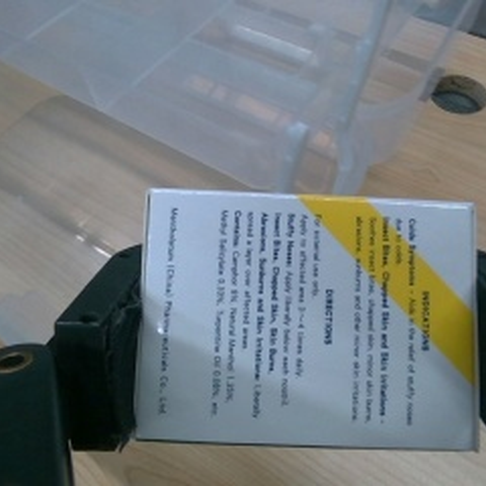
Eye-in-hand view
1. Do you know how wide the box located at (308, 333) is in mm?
57
